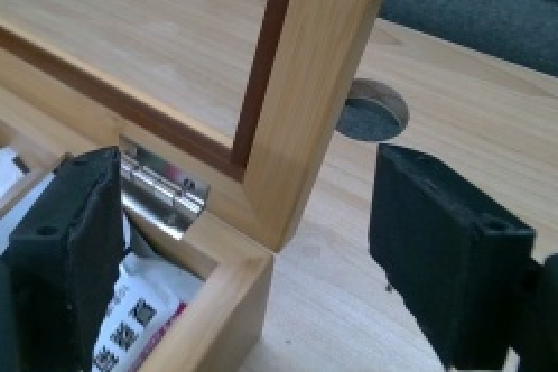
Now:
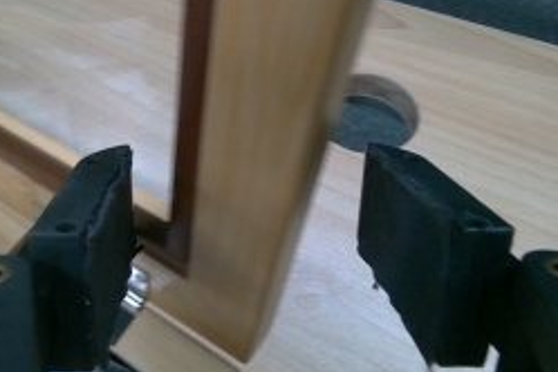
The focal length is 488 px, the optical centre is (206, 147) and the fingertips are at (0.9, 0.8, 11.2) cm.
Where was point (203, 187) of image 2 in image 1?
[258, 133]
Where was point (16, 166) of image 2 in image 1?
[110, 107]
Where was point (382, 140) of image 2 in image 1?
[383, 135]
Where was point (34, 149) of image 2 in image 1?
[125, 94]
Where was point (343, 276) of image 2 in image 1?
[342, 235]
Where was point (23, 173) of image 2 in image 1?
[115, 112]
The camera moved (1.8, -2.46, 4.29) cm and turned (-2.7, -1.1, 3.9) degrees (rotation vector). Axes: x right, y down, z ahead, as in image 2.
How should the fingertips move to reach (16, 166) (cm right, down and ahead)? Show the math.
Match in image 1: (110, 107)
Lens distortion: small
With the camera's turn undone = (110, 107) rotated by (2.7, 1.1, -3.9) degrees = (116, 90)
Parallax in x = 116 - 16 = 100 px
Pixels from centre = 116 - 206 = -90 px
Depth = (focal length × move right - pixels from centre × move ahead) / parallax = (488 × 1.8 - (-90) × 4.29) / 100 = (878.4 - (-386.1)) / 100 = 1264.5 / 100 = 12.6 cm
Right of the camera = (x - centre x) × depth / focal length = (16 - 206) × 12.6 / 488 = -4.9 cm
Down from the camera = (y - centre y) × depth / focal length = (166 - 147) × 12.6 / 488 = 0.5 cm
Offset = (right, down, depth) - fingertips = (-4.9, 0.5, 12.6) - (0.9, 0.8, 11.2) = (-5.8, -0.3, 1.4) cm
Is that point where the fingertips would close? no
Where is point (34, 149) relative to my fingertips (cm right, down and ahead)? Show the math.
Match in image 1: (125, 94)
Lens distortion: small
With the camera's turn undone = (125, 94) rotated by (2.7, 1.1, -3.9) degrees = (130, 76)
Parallax in x = 130 - 34 = 96 px
Pixels from centre = 130 - 206 = -76 px
Depth = (focal length × move right - pixels from centre × move ahead) / parallax = (488 × 1.8 - (-76) × 4.29) / 96 = (878.4 - (-326.04)) / 96 = 1204.44 / 96 = 12.5 cm
Right of the camera = (x - centre x) × depth / focal length = (34 - 206) × 12.5 / 488 = -4.4 cm
Down from the camera = (y - centre y) × depth / focal length = (149 - 147) × 12.5 / 488 = 0.1 cm
Offset = (right, down, depth) - fingertips = (-4.4, 0.1, 12.5) - (0.9, 0.8, 11.2) = (-5.3, -0.7, 1.3) cm
Is that point where the fingertips would close? no
